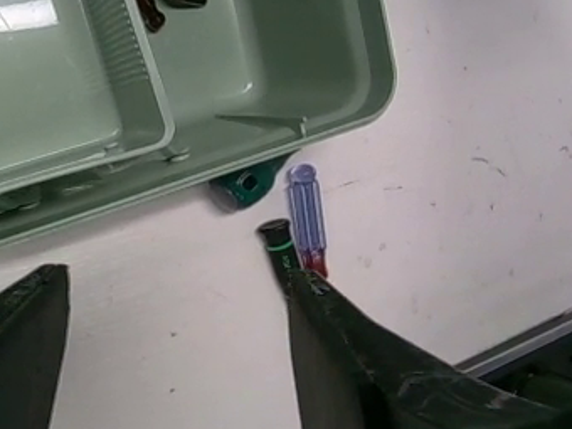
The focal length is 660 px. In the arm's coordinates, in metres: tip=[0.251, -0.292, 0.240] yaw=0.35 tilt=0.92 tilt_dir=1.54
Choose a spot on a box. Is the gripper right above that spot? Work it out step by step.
Box: pixel (283, 51)
Where the gripper would land: (58, 236)
Error right in the image ~ 0.142 m
Error up in the image ~ 0.093 m
Image right, in the arm's axes = (cos(yaw), sin(yaw)) = (cos(0.35), sin(0.35)) = (0.939, 0.343)
Image up, in the arm's axes = (-sin(yaw), cos(yaw)) = (-0.343, 0.939)
Move = error right * image right + error up * image up = 0.142 * (0.939, 0.343) + 0.093 * (-0.343, 0.939) = (0.101, 0.136) m
Goal = tip + move = (0.251, -0.292) + (0.101, 0.136) = (0.352, -0.156) m
Length of the move = sqrt(0.101**2 + 0.136**2) = 0.169 m
Lined up (within 0.02 m)? 0.169 >= 0.02, so no
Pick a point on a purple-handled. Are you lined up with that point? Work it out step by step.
Purple-handled: pixel (300, 207)
Where the gripper would land: (58, 236)
Error right in the image ~ 0.172 m
Error up in the image ~ 0.003 m
Image right, in the arm's axes = (cos(yaw), sin(yaw)) = (cos(0.35), sin(0.35)) = (0.939, 0.343)
Image up, in the arm's axes = (-sin(yaw), cos(yaw)) = (-0.343, 0.939)
Move = error right * image right + error up * image up = 0.172 * (0.939, 0.343) + 0.003 * (-0.343, 0.939) = (0.160, 0.062) m
Goal = tip + move = (0.251, -0.292) + (0.160, 0.062) = (0.411, -0.230) m
Length of the move = sqrt(0.160**2 + 0.062**2) = 0.172 m
Lined up (within 0.02 m)? 0.172 >= 0.02, so no
